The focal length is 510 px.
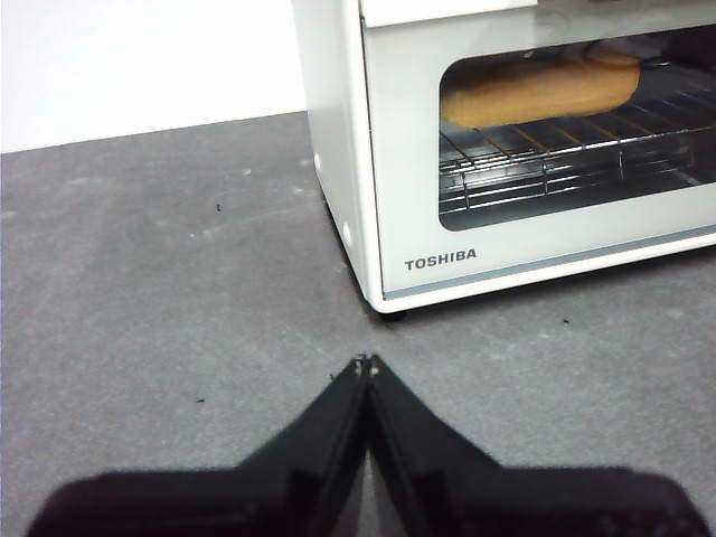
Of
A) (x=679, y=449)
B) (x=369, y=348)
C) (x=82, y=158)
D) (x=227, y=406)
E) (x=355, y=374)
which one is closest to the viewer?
(x=355, y=374)

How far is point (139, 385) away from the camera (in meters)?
0.289

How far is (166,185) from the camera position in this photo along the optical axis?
0.522m

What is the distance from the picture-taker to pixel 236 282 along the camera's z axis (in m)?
0.365

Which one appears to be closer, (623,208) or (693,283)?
(623,208)

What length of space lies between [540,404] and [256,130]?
51.3 centimetres

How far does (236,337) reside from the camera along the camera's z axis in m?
0.316

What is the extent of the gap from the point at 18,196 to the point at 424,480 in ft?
1.963

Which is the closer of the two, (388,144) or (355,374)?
(355,374)

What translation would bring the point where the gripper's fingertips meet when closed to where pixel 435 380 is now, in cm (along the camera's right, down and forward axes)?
(3.7, 3.1, 15.2)

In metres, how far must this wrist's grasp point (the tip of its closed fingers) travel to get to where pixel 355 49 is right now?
0.147

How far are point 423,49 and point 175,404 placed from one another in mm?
217

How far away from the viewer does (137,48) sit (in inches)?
24.36

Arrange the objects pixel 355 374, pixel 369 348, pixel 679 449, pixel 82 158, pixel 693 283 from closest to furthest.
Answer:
pixel 355 374
pixel 679 449
pixel 369 348
pixel 693 283
pixel 82 158

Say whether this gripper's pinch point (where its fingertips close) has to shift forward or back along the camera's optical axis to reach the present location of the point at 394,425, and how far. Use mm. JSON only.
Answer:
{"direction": "back", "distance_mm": 32}

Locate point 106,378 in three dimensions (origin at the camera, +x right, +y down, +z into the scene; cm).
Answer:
(-15.0, 6.3, 29.5)

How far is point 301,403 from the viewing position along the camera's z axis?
0.880ft

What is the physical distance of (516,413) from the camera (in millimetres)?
254

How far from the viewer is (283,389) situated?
27.7 cm

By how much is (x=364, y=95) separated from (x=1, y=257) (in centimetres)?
36.8

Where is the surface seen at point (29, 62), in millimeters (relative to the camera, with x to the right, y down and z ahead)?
(-398, -245, 600)

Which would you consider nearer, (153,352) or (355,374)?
(355,374)

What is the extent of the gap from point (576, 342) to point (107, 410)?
0.262m

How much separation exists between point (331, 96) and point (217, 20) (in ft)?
1.456

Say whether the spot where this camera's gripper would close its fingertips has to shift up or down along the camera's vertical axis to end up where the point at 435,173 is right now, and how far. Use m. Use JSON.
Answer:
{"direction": "up", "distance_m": 0.077}

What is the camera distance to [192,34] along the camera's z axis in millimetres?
625

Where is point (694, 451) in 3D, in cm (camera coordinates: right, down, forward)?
(14.7, 8.2, 22.9)
